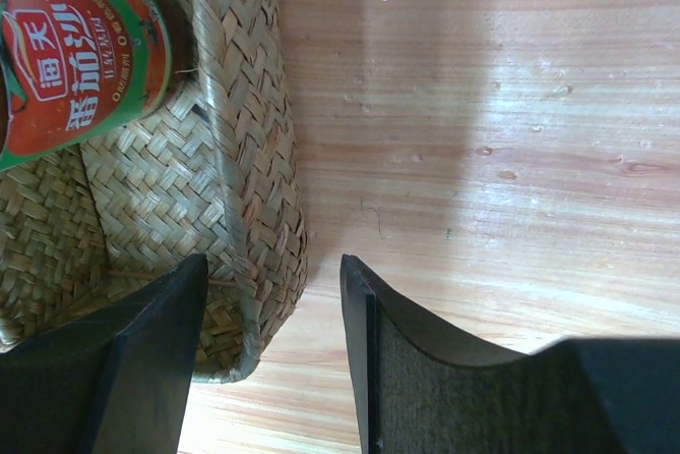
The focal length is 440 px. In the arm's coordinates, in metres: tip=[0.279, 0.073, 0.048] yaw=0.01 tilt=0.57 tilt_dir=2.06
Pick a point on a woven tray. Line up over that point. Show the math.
Woven tray: pixel (175, 188)
Going straight down, the gripper lands at: (272, 264)
Gap right in the picture: about -0.054 m
Gap up in the picture: about 0.013 m
Picture right, in the arm's axes = (cos(yaw), sin(yaw)) = (cos(0.01), sin(0.01)) = (1.000, 0.010)
Picture up, in the arm's axes = (-sin(yaw), cos(yaw)) = (-0.010, 1.000)
Move = gap right * picture right + gap up * picture up = -0.054 * (1.000, 0.010) + 0.013 * (-0.010, 1.000) = (-0.054, 0.012) m
New position = tip + move = (0.279, 0.073) + (-0.054, 0.012) = (0.225, 0.085) m
Length of the move = sqrt((-0.054)^2 + 0.012^2) = 0.055 m
Already lined up (within 0.02 m)? 0.055 >= 0.02, so no
